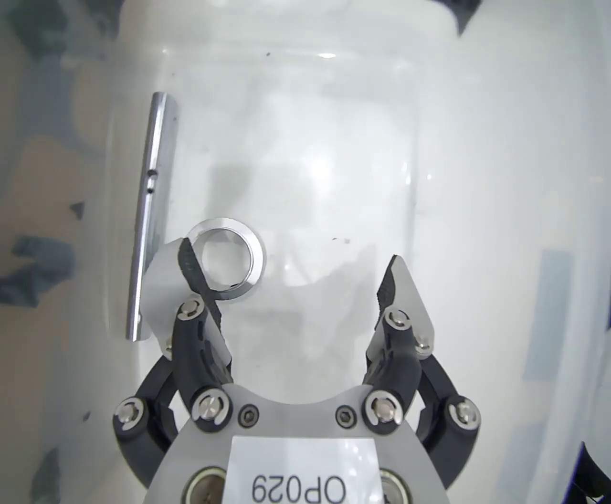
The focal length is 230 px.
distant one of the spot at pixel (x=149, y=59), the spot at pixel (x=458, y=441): The spot at pixel (x=149, y=59)
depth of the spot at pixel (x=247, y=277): 14.2 centimetres
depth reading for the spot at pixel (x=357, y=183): 14.6 centimetres
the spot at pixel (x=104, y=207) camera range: 13.6 centimetres
